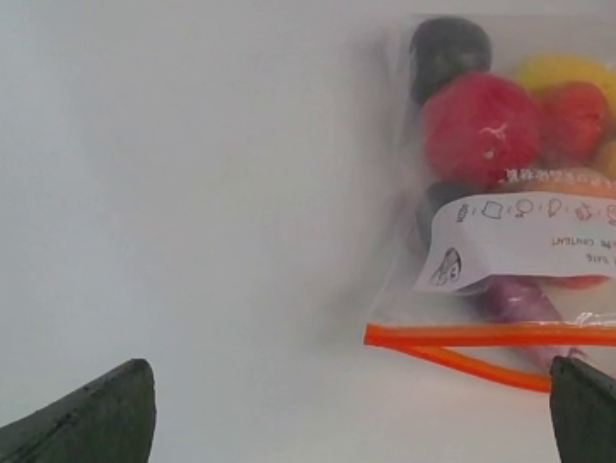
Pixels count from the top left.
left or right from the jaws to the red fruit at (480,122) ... right
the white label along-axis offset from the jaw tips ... 6.7 inches
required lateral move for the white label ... right
